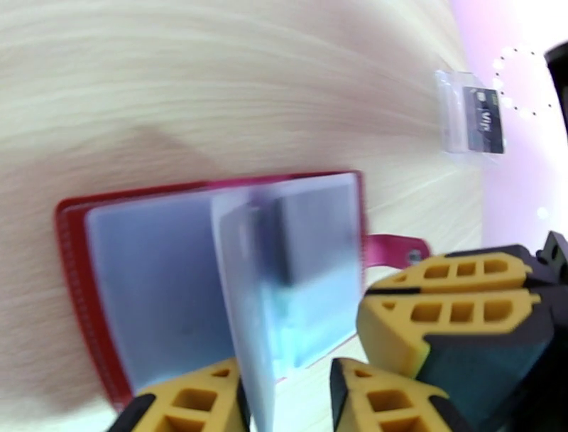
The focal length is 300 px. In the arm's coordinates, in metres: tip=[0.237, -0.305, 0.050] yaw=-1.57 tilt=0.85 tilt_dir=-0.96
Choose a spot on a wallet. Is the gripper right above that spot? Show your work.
Wallet: pixel (188, 276)
Where the gripper would land: (238, 340)
Offset right in the image ~ -0.020 m
Offset up in the image ~ 0.029 m
Image right, in the arm's axes = (cos(yaw), sin(yaw)) = (cos(-1.57), sin(-1.57)) = (0.001, -1.000)
Image up, in the arm's axes = (-sin(yaw), cos(yaw)) = (1.000, 0.001)
Move = offset right * image right + offset up * image up = -0.020 * (0.001, -1.000) + 0.029 * (1.000, 0.001) = (0.029, 0.020) m
New position = tip + move = (0.237, -0.305) + (0.029, 0.020) = (0.266, -0.285) m
Length of the move = sqrt(0.029**2 + 0.020**2) = 0.035 m
Lined up (within 0.02 m)? 0.035 >= 0.02, so no
